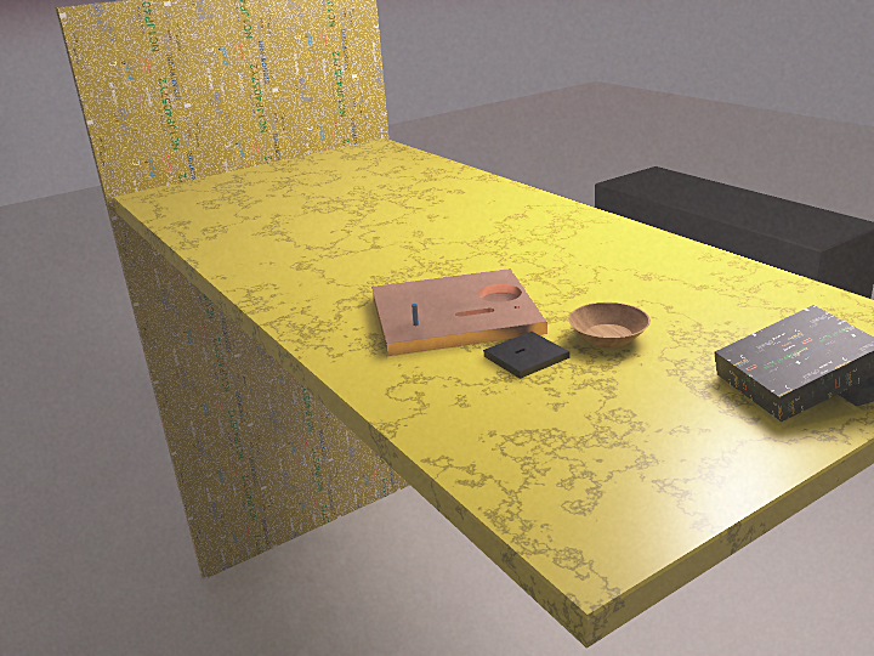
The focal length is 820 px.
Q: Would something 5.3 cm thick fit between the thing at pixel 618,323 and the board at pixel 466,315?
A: No
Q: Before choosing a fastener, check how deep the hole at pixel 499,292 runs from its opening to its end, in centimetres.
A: 1.1 cm
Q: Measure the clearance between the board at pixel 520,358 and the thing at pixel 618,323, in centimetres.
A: 2.4 cm
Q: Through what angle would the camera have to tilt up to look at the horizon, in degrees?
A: 27°
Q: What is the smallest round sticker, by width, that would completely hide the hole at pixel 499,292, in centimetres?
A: 5.2 cm
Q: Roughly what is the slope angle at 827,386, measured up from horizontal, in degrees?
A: 90°
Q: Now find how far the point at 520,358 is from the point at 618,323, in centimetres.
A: 13.6 cm
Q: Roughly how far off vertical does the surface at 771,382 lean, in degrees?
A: 76°
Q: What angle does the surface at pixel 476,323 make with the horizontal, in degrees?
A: 0°
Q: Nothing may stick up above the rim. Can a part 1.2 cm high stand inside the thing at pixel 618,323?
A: Yes
